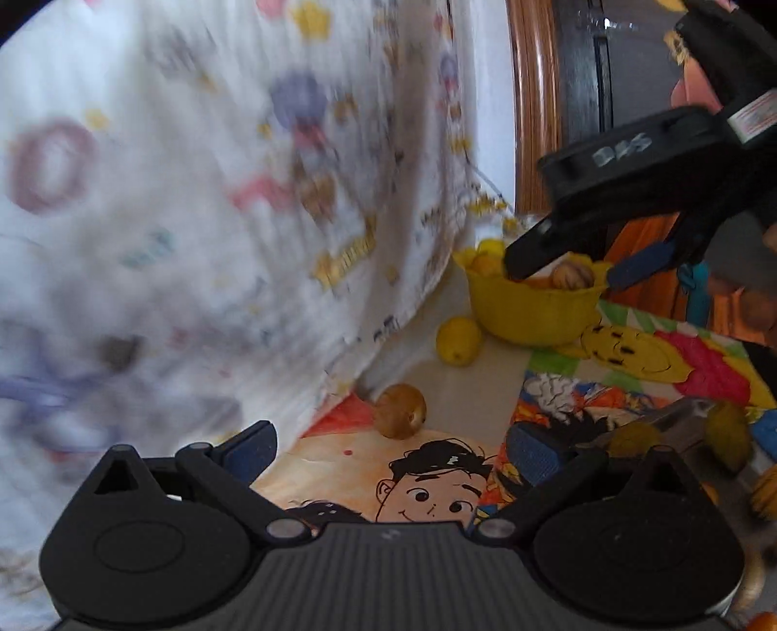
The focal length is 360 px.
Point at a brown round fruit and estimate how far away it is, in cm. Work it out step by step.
Location: (401, 410)
Opposite edges: (400, 383), (400, 439)
Size in the image = 439 - 383 = 56 px
Physical size ≈ 4.9 cm
Depth = focal length * physical size / size in the image = 360 * 4.9 / 56 = 31.5 cm
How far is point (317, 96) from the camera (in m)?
0.156
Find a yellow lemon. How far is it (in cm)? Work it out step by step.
Location: (458, 340)
Opposite edges: (459, 316), (459, 367)
Size in the image = 367 - 316 = 51 px
Physical size ≈ 5.7 cm
Depth = focal length * physical size / size in the image = 360 * 5.7 / 51 = 40.2 cm
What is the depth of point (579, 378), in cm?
36.7
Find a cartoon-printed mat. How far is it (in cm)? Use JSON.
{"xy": [432, 490], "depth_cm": 26.2}
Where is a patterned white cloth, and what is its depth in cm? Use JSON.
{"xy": [219, 194], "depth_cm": 12.8}
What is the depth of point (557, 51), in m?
0.387
